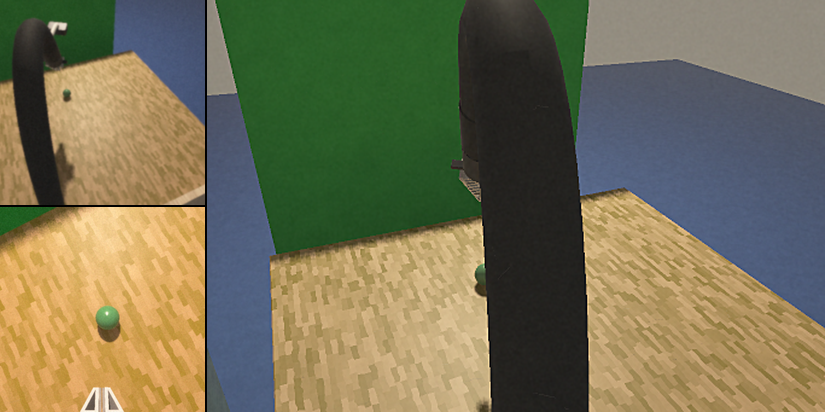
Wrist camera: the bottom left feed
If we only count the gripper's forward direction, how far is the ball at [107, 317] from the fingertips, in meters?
roughly 0.187 meters

